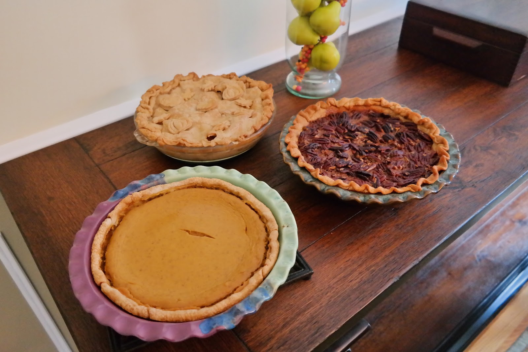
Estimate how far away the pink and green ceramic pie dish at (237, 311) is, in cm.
56.1
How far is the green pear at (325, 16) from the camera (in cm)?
98.3
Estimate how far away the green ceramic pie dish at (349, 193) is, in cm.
75.4
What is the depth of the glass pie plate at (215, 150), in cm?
87.7
